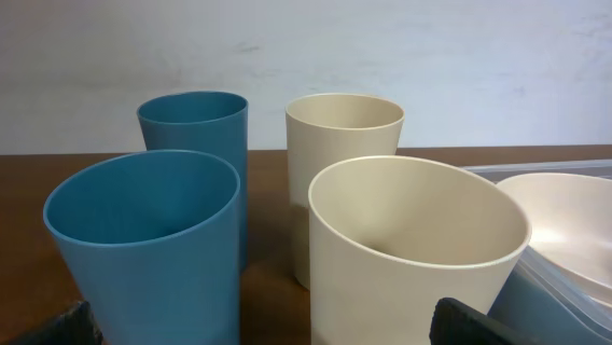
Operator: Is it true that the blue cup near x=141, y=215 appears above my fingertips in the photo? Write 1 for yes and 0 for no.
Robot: 1
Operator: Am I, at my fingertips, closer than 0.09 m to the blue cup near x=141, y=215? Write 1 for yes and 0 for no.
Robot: 0
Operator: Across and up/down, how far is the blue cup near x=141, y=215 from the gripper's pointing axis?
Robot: left by 0.075 m / down by 0.031 m
